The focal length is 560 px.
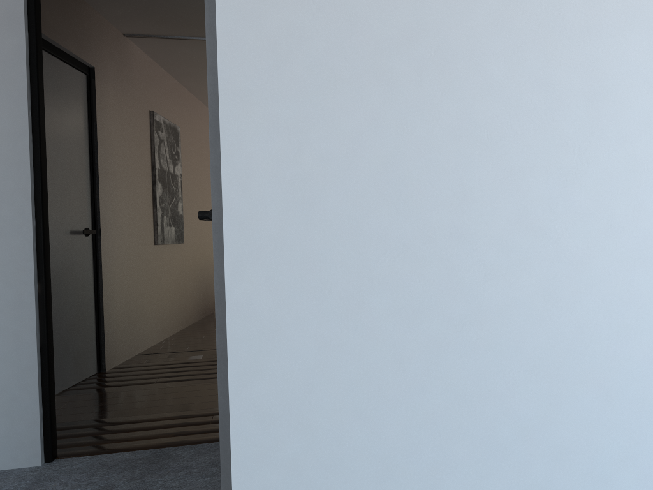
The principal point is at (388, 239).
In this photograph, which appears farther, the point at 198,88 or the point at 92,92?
the point at 198,88

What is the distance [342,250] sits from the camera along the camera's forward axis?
1.00 metres

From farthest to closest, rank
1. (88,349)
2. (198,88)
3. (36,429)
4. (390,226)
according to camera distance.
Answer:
1. (198,88)
2. (88,349)
3. (36,429)
4. (390,226)

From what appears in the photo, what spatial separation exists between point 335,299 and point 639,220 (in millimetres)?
577

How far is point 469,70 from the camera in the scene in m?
1.01

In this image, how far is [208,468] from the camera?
2184mm

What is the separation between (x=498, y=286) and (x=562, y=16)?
50 cm

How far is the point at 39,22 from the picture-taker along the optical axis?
2319 mm

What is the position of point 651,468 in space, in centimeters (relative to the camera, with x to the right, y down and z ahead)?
(49, 43, 104)

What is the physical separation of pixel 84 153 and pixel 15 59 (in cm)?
162

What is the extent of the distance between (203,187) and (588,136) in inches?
240

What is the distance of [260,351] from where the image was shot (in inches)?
39.1

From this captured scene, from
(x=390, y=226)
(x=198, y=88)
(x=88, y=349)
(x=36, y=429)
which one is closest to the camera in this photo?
(x=390, y=226)

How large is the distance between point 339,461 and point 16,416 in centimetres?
189

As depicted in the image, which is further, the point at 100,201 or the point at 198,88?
the point at 198,88

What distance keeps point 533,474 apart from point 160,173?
4705mm

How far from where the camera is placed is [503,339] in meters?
1.02

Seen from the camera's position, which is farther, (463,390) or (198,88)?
(198,88)

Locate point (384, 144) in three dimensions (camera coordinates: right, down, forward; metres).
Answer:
(-0.01, -0.17, 1.00)

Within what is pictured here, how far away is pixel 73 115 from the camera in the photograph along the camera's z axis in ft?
11.9

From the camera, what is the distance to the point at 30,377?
2254mm

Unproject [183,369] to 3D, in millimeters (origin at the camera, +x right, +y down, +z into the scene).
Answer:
(-1411, 896, 3861)

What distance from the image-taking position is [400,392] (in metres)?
1.01
